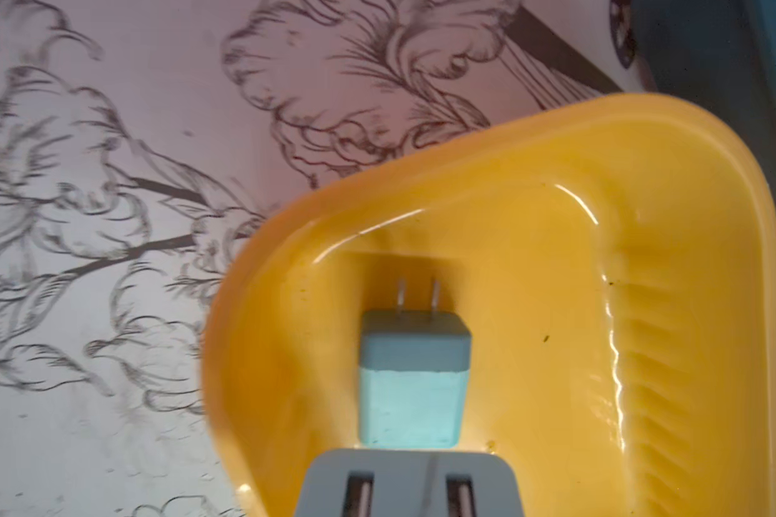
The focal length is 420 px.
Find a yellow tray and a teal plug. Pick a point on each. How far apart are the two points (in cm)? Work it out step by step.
Yellow tray: pixel (590, 220), depth ≈ 17.9 cm
Teal plug: pixel (415, 345), depth ≈ 15.2 cm
Difference across the image ≈ 8.9 cm
Depth difference = 17.9 - 15.2 = 2.7 cm
Straight-line distance = √(difference across the image² + depth difference²) = √(8.9² + 2.7²) = 9.3 cm
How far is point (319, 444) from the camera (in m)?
0.183
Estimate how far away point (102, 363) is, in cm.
16.5
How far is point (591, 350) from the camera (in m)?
0.196
